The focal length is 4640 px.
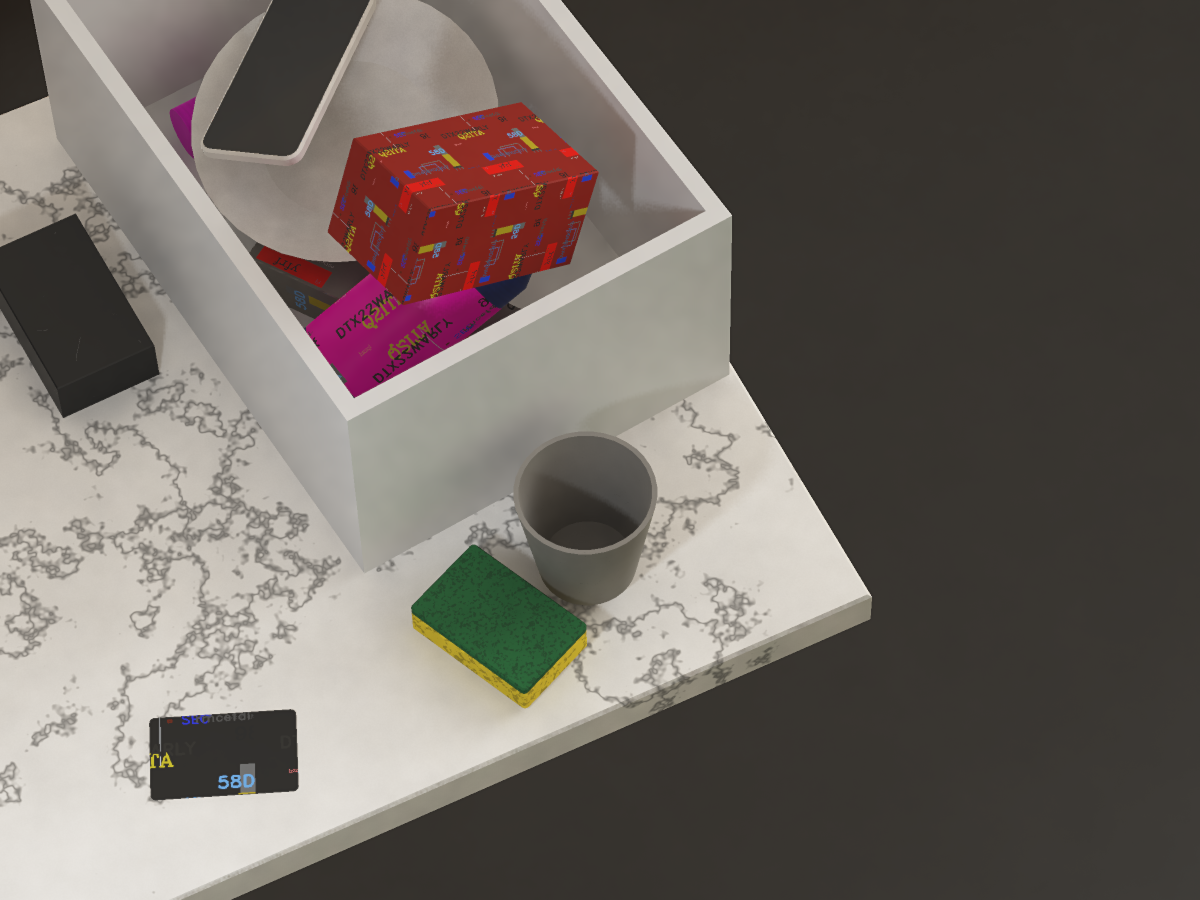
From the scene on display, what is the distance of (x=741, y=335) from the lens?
3.900 m

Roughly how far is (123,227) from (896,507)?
1.081m

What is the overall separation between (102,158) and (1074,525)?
3.934 ft

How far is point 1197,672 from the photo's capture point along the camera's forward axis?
12.215 feet

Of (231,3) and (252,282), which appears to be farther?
(231,3)

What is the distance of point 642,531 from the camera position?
2.688 m

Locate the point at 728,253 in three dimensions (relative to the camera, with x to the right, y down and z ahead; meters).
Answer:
(0.075, -0.115, 2.723)

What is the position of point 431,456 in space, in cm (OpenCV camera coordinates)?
(-9.8, 0.4, 270.5)

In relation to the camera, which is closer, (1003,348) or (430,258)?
(430,258)

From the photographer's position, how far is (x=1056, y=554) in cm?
378.3

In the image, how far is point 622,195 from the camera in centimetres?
281.6

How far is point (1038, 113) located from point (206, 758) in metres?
1.526

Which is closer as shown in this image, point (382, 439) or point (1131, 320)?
point (382, 439)

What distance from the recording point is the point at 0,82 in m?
4.051

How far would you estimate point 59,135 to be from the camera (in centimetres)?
292.6

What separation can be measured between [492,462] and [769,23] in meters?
1.392

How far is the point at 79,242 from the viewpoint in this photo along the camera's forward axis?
285.4 centimetres

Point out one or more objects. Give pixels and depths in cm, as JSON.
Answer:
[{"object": "cup", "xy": [586, 513], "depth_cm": 277.2}, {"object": "box", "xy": [72, 317], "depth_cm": 282.5}]
